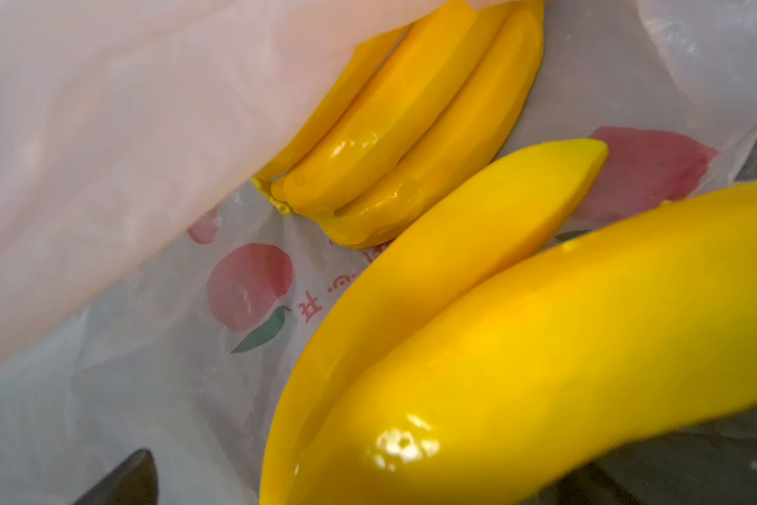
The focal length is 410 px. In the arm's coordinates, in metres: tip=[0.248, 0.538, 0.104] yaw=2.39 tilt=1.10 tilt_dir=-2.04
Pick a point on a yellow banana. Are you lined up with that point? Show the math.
Yellow banana: at (431, 62)
Going straight down, the gripper lands at: (471, 485)
Offset right in the picture ≈ 0.024 m, ignoring height (the point only appears left of the landing spot because of the viewpoint)
Offset up in the picture ≈ 0.129 m
Picture right, in the arm's axes = (cos(yaw), sin(yaw)) = (cos(2.39), sin(2.39)) = (-0.731, 0.683)
Picture up, in the arm's axes = (-sin(yaw), cos(yaw)) = (-0.683, -0.731)
Move = offset right × picture right + offset up × picture up = 0.024 × (-0.731, 0.683) + 0.129 × (-0.683, -0.731) = (-0.106, -0.078) m
New position = tip + move = (0.248, 0.538) + (-0.106, -0.078) = (0.142, 0.460) m
Distance to move = √((-0.106)² + (-0.078)²) = 0.132 m
Lined up (within 0.02 m)? 0.132 ≥ 0.02, so no
